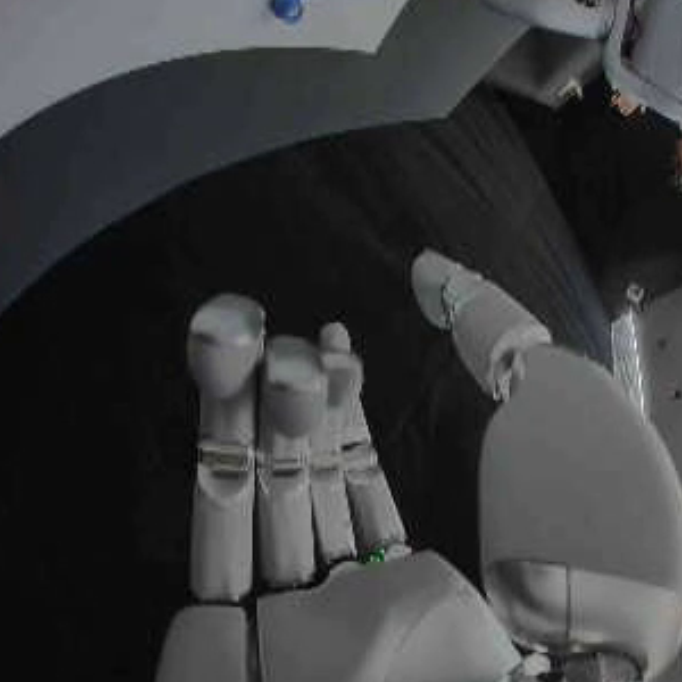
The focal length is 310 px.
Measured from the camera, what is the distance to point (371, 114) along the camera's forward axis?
0.48m

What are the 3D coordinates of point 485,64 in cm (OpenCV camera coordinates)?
(29.0, -51.2, 54.1)

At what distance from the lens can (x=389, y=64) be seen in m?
0.37

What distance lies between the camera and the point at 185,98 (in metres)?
0.21

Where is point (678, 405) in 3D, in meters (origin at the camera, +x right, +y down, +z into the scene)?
(2.756, 0.368, 1.473)

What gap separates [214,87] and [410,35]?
0.862 feet

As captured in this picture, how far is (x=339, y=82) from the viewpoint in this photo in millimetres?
343

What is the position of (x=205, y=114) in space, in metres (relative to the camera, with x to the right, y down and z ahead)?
(-0.128, -0.162, 0.244)

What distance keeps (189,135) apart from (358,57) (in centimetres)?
20.6

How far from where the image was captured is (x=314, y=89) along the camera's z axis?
32.5 centimetres

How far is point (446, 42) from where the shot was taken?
0.39m

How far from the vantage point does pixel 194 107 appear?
22.7cm

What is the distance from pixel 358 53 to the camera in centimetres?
30.9

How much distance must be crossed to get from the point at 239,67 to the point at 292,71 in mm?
68

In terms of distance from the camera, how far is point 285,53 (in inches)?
9.66
